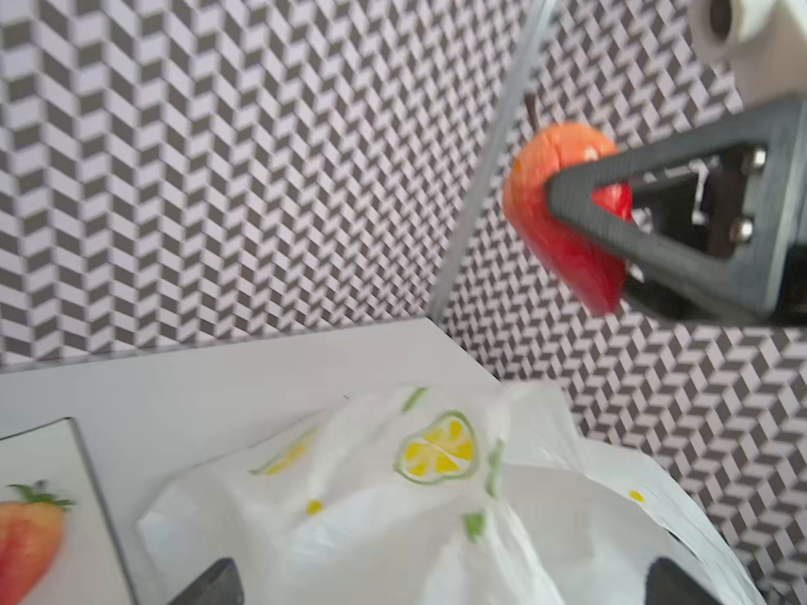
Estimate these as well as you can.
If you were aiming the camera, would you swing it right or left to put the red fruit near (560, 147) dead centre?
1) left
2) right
2) right
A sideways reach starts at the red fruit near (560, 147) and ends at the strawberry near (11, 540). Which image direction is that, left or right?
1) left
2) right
1) left
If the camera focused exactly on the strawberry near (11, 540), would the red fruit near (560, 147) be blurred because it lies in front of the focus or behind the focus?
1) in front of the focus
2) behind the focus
1) in front of the focus
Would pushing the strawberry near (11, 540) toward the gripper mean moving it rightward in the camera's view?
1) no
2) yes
2) yes
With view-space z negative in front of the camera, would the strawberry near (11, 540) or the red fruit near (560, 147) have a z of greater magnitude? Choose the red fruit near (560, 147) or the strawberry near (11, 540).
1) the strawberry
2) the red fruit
1) the strawberry
